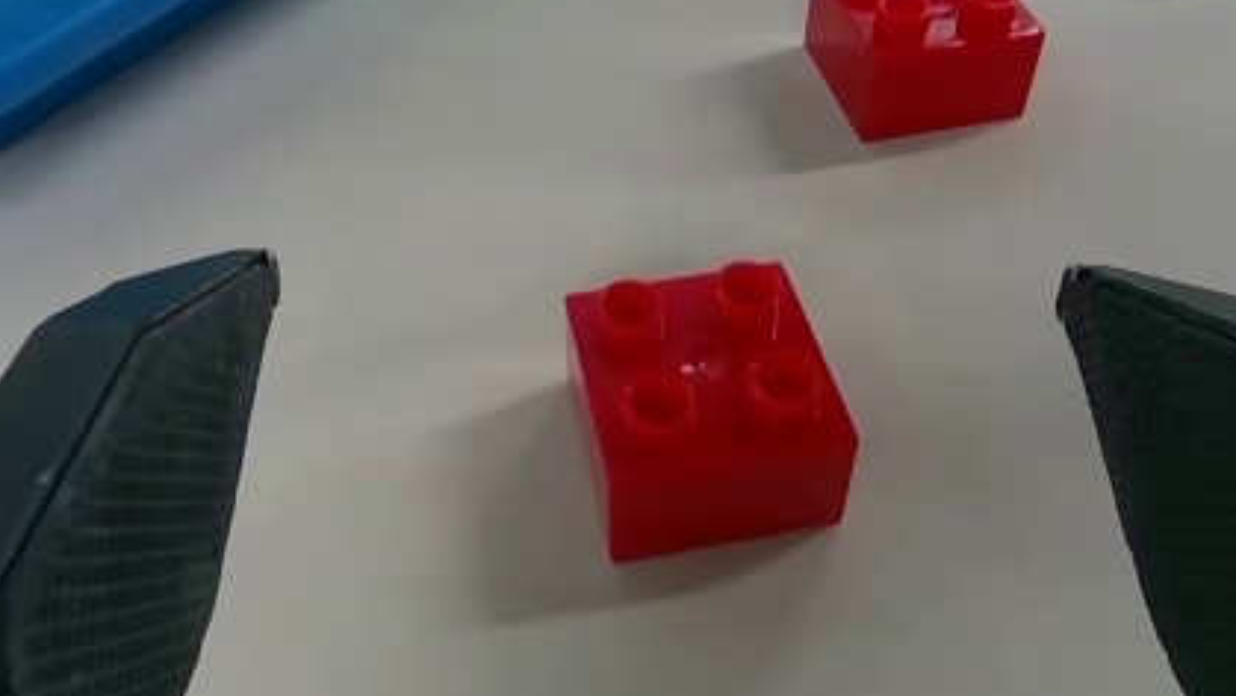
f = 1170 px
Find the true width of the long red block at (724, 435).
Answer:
3.1 centimeters
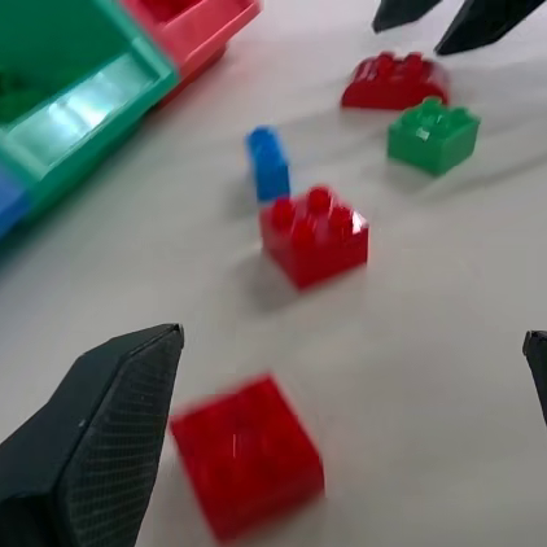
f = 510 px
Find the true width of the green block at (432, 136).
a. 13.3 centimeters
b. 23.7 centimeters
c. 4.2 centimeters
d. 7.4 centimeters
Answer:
c.
